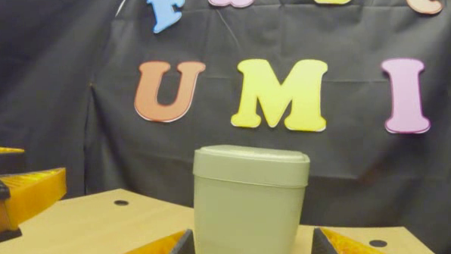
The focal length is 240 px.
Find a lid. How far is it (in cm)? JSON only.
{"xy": [228, 163], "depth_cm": 38.1}
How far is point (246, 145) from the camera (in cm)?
88.9
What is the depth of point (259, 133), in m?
0.884
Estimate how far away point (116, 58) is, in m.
0.983
